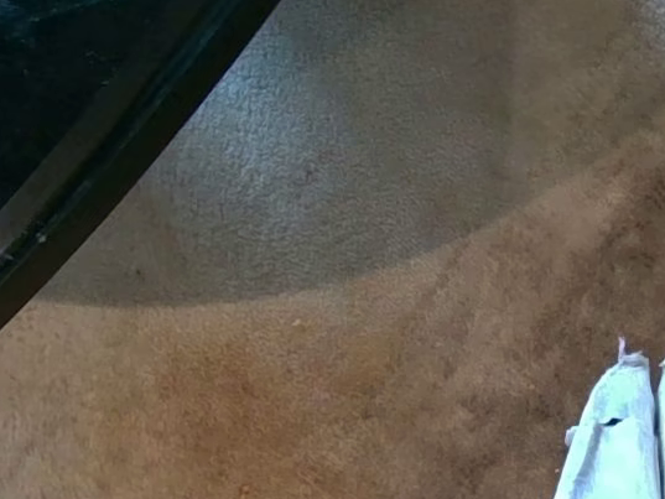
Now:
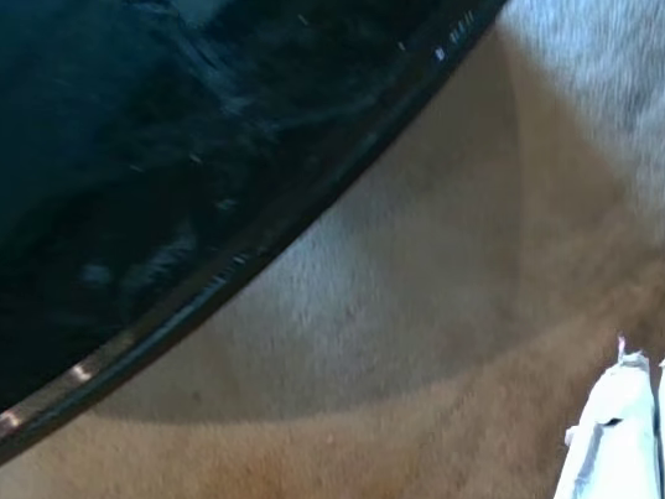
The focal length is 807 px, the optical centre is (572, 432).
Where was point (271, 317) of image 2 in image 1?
[217, 177]
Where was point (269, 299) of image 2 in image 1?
[212, 154]
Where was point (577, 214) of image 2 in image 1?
[581, 41]
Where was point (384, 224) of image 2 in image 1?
[344, 56]
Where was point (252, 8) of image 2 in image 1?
out of view
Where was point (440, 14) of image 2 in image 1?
out of view
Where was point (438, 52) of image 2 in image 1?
out of view
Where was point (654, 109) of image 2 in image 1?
out of view
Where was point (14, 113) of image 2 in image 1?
out of view
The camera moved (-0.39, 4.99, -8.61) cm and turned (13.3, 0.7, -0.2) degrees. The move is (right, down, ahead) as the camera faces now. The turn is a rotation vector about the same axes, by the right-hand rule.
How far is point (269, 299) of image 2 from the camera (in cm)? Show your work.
In image 1: (212, 154)
Lens distortion: small
Without the rotation = (212, 154) rotated by (-13.3, -0.7, 0.2) degrees = (219, 349)
Shift in x = 219 - 269 = -50 px
Pixels from centre = 219 - 572 = -353 px
Depth = (focal length · move right - pixels from centre · move ahead) / shift = (807 · (-0.39) - (-353) · (-8.61)) / (-50) = (-314.73 - 3039.33) / (-50) = -3354.06 / (-50) = 67.1 cm
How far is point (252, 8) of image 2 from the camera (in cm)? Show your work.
In image 1: out of view, so can't triangulate
Depth by eye ≈ 22.6 cm
